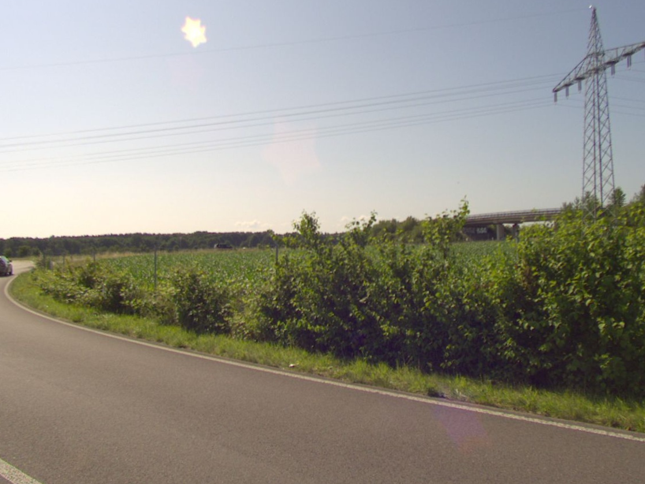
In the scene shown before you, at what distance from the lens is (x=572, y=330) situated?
705 centimetres

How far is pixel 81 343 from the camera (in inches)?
447

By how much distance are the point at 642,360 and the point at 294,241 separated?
5.59 m

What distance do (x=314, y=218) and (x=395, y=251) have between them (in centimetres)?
199

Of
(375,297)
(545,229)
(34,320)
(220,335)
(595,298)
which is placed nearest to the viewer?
(595,298)

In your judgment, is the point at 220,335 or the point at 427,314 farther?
the point at 220,335

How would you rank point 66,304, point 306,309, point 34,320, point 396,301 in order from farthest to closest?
point 66,304 > point 34,320 > point 306,309 > point 396,301

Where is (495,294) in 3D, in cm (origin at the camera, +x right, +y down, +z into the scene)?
(241, 71, 811)

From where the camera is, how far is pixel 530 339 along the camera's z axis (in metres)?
7.68

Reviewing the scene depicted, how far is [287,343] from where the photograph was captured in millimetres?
10502

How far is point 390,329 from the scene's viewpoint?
906 centimetres

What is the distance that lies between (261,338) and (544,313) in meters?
5.69

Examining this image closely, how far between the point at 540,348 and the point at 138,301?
1115 cm

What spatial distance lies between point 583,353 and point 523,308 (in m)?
0.91

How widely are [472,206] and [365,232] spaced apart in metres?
1.91

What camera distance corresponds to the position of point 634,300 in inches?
269

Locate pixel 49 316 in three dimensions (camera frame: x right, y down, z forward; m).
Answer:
(-8.10, 2.14, 16.83)

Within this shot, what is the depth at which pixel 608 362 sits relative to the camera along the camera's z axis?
23.0 feet

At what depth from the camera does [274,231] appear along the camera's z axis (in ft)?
33.6

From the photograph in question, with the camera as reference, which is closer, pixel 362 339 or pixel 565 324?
pixel 565 324

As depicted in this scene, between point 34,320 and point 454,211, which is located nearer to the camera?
point 454,211

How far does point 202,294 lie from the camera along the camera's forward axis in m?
13.0

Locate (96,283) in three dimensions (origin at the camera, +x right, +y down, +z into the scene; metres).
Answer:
(-7.26, 1.30, 18.25)
